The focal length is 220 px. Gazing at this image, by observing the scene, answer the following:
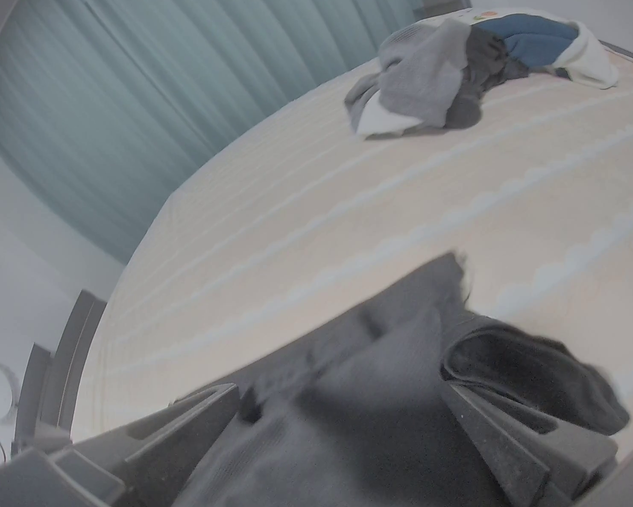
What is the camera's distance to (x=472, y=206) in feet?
0.485

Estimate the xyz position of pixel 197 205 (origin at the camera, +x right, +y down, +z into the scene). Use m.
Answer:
(-0.333, -0.137, 0.585)

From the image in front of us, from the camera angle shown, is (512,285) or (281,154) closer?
(512,285)

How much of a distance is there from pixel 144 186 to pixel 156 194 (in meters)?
0.117

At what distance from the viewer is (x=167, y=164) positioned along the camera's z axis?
4.524 feet

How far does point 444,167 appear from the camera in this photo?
18.8 cm

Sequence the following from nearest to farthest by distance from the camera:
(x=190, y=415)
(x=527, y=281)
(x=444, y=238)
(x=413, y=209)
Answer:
(x=190, y=415)
(x=527, y=281)
(x=444, y=238)
(x=413, y=209)

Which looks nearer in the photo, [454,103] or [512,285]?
[512,285]

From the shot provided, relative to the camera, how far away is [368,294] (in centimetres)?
15.1

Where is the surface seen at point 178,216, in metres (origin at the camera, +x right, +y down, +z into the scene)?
(-0.456, -0.129, 0.674)

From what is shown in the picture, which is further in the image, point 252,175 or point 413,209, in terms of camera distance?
point 252,175

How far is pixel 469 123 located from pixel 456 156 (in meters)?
0.069

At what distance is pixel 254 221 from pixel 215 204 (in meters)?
0.224

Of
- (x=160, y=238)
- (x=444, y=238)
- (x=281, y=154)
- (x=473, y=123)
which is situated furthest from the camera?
(x=160, y=238)

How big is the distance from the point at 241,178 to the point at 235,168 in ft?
0.450

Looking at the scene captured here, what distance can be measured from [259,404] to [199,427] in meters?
0.082

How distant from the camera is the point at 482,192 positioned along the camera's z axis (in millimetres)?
150

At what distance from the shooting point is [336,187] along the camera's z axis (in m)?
0.256

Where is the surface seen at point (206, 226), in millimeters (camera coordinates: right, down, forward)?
(-223, -56, 427)

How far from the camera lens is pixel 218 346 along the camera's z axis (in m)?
0.201

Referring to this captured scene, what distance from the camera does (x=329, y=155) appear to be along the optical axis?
12.72 inches

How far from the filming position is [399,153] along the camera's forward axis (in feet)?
0.779

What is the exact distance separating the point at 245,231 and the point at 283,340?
7.53 inches
